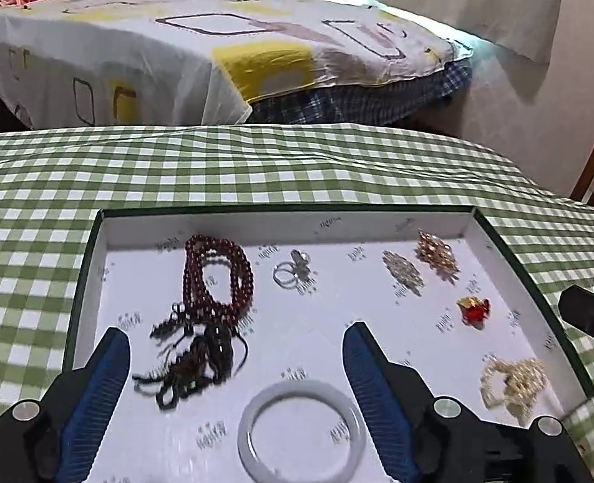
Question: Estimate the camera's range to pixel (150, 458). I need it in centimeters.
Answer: 16.2 centimeters

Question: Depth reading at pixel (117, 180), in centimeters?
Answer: 33.3 centimeters

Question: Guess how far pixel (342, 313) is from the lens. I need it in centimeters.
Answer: 26.0 centimeters

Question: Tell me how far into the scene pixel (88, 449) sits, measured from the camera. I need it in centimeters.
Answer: 7.0 centimeters

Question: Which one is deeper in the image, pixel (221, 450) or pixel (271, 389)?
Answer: pixel (271, 389)

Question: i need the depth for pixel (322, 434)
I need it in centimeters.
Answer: 19.2 centimeters

